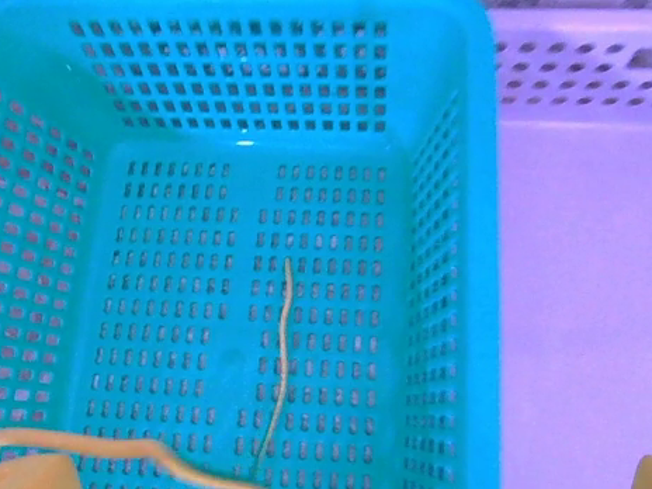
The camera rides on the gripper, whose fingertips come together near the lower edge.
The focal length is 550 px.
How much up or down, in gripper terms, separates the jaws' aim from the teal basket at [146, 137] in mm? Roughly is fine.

up: 2 mm

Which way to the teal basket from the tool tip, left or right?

left

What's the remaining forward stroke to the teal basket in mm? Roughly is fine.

286 mm

